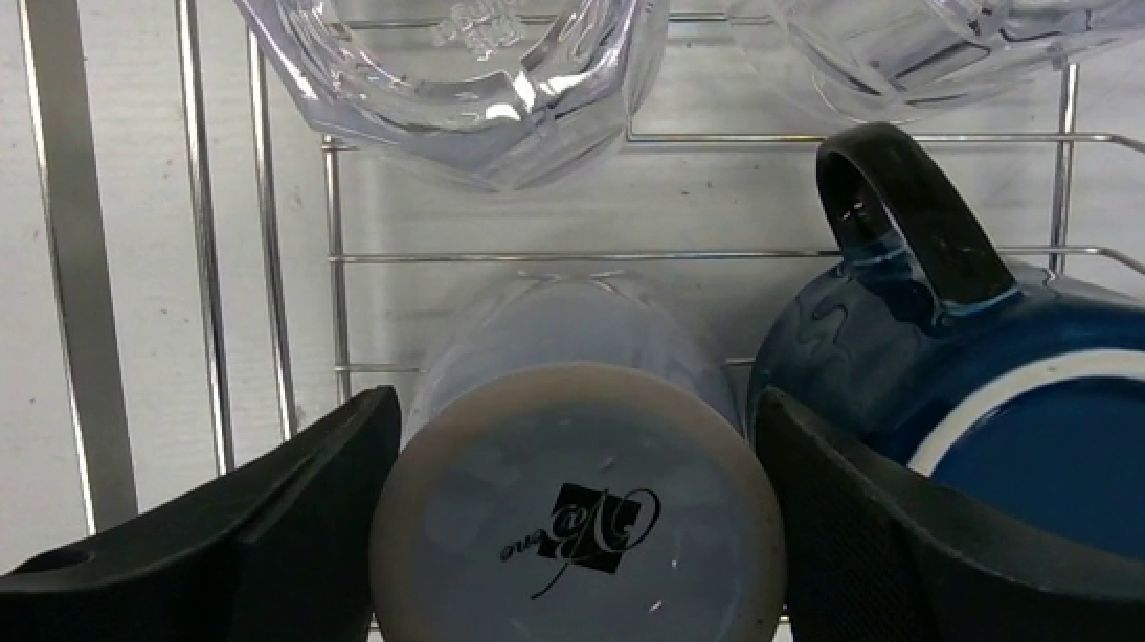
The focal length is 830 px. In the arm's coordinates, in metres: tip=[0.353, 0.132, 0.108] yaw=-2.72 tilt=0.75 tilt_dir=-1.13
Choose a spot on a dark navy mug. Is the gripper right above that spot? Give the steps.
Dark navy mug: at (1074, 406)
Spot straight below the gripper: (574, 394)
Error right in the picture ≈ 0.083 m
Error up in the picture ≈ 0.001 m
Picture right, in the arm's axes = (cos(yaw), sin(yaw)) = (cos(-2.72), sin(-2.72)) = (-0.912, -0.409)
Picture up, in the arm's axes = (-sin(yaw), cos(yaw)) = (0.409, -0.912)
Move = error right × picture right + error up × picture up = 0.083 × (-0.912, -0.409) + 0.001 × (0.409, -0.912) = (-0.075, -0.035) m
Goal = tip + move = (0.353, 0.132) + (-0.075, -0.035) = (0.278, 0.097) m
Length of the move = √((-0.075)² + (-0.035)²) = 0.083 m
Lined up (within 0.02 m)? 0.083 ≥ 0.02, so no
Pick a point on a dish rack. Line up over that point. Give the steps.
Dish rack: at (1106, 189)
Spot straight below the gripper: (574, 394)
Error right in the picture ≈ 0.153 m
Error up in the picture ≈ 0.038 m
Picture right, in the arm's axes = (cos(yaw), sin(yaw)) = (cos(-2.72), sin(-2.72)) = (-0.912, -0.409)
Picture up, in the arm's axes = (-sin(yaw), cos(yaw)) = (0.409, -0.912)
Move = error right × picture right + error up × picture up = 0.153 × (-0.912, -0.409) + 0.038 × (0.409, -0.912) = (-0.124, -0.097) m
Goal = tip + move = (0.353, 0.132) + (-0.124, -0.097) = (0.229, 0.035) m
Length of the move = √((-0.124)² + (-0.097)²) = 0.157 m
Lined up to begin with (within 0.02 m)? 0.157 ≥ 0.02, so no
